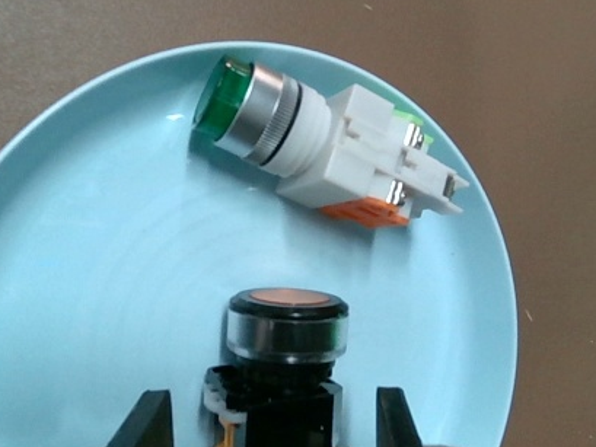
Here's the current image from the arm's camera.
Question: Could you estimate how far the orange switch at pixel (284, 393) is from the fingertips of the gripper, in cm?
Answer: 1.6 cm.

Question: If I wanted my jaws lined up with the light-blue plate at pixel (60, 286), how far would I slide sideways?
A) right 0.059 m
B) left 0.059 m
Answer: B

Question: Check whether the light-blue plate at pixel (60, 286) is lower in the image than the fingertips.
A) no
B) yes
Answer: A

